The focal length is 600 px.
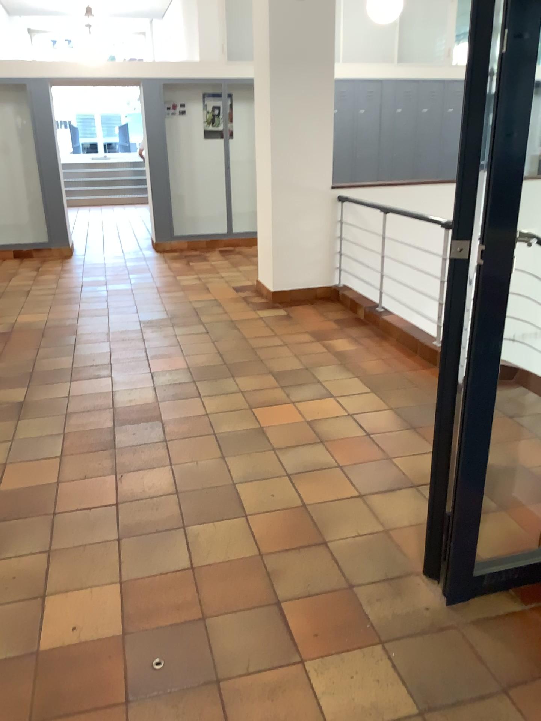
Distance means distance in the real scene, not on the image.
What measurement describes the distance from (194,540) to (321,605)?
22.8 inches

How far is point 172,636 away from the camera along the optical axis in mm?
1855

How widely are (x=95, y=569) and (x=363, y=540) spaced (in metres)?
1.00

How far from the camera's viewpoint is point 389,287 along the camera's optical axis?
4586 millimetres

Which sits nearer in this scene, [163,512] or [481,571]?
[481,571]

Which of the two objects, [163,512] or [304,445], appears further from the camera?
[304,445]

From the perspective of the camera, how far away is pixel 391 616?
192cm

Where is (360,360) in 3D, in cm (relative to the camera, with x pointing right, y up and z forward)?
(63, -5, 411)

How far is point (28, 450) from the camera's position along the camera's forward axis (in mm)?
3002

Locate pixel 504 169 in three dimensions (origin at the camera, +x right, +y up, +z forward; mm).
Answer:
(595, 465, 1509)

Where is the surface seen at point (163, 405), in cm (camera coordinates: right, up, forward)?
(-62, -31, 349)

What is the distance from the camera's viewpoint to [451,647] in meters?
1.80

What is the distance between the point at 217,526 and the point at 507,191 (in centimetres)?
163

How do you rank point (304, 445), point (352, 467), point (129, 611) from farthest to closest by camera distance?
1. point (304, 445)
2. point (352, 467)
3. point (129, 611)

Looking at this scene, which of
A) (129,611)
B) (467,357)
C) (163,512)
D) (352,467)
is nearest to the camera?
(467,357)

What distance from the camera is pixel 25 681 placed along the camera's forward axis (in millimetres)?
1708

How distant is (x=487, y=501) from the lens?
2525mm

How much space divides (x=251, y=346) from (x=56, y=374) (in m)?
1.37

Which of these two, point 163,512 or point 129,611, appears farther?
point 163,512

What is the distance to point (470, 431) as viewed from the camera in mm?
1795

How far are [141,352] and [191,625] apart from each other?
2.70 m

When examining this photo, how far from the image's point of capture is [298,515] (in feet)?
8.02

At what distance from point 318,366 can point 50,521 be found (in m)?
2.09
